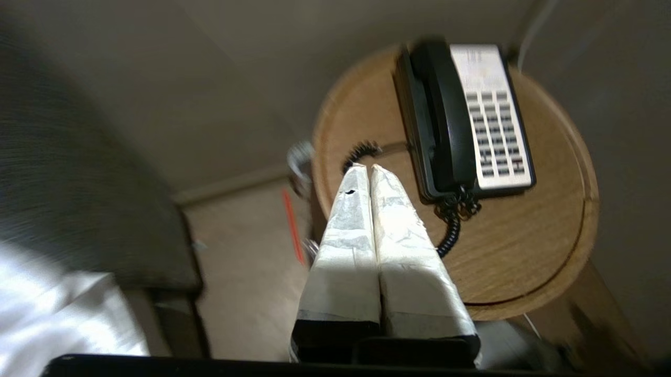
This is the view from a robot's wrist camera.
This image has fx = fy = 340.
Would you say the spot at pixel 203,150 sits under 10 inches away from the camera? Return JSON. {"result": false}
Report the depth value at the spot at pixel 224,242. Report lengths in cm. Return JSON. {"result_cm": 100}
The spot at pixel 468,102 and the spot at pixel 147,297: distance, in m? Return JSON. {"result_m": 0.60}
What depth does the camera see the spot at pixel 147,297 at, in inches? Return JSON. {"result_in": 23}
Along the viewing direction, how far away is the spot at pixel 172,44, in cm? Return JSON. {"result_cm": 47}
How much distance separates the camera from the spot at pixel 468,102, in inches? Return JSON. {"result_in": 18}
